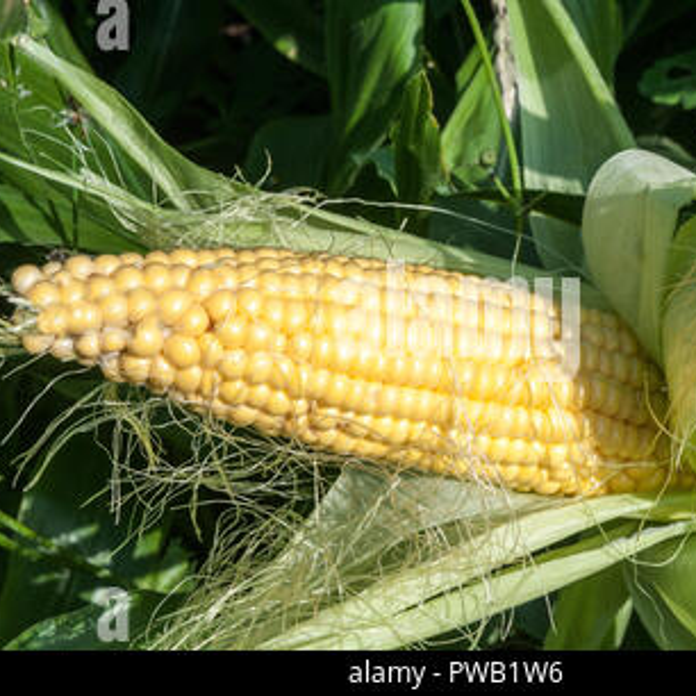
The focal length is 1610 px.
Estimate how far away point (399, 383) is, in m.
0.41
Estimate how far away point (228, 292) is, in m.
0.39
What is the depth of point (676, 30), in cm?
55.3
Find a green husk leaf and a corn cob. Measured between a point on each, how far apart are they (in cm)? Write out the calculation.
Green husk leaf: pixel (635, 235), depth ~ 41.1 cm
Corn cob: pixel (367, 360), depth ~ 39.9 cm
Gap across the image ~ 7.5 cm
Depth gap = 41.1 - 39.9 = 1.2 cm
Straight-line distance = sqrt(gap across the image**2 + depth gap**2) = sqrt(7.5**2 + 1.2**2) = 7.6 cm
